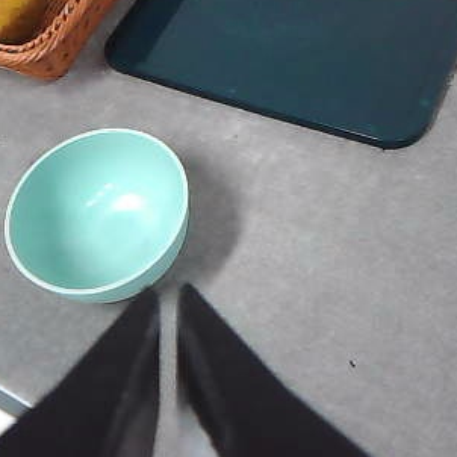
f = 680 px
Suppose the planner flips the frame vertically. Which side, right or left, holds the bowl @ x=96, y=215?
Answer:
Left.
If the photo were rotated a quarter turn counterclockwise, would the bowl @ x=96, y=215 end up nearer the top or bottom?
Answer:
Bottom.
